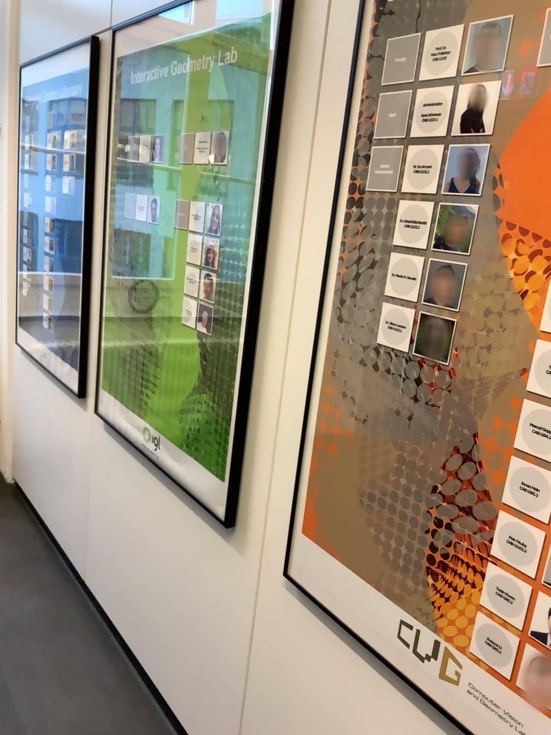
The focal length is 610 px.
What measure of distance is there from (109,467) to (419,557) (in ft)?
4.82

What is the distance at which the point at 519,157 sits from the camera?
34.3 inches

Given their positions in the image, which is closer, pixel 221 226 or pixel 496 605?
pixel 496 605

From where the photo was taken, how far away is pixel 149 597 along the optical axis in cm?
203

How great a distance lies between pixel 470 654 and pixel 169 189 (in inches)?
53.3

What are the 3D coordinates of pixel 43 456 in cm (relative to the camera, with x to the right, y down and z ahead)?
(-111, 47, 294)

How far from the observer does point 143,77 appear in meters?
1.82

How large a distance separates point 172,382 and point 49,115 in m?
1.45

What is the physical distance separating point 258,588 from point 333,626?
28cm

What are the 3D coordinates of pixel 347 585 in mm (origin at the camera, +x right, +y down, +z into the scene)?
(144, 446, 1210)

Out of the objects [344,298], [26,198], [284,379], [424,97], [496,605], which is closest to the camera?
[496,605]

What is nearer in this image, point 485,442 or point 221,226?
point 485,442

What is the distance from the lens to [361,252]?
1138 mm

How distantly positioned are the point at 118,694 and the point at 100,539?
0.56m

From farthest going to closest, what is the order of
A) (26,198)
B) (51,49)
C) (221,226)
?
(26,198) → (51,49) → (221,226)

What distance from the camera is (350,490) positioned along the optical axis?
120 centimetres

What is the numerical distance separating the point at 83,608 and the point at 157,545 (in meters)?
0.74

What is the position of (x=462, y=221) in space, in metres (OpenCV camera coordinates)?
(0.29, -0.22, 0.96)

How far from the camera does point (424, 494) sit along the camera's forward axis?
1044mm

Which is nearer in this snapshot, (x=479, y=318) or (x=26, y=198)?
(x=479, y=318)

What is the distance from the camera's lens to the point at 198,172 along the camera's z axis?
1.60 metres

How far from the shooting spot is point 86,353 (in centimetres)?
229

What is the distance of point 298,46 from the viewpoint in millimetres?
1280
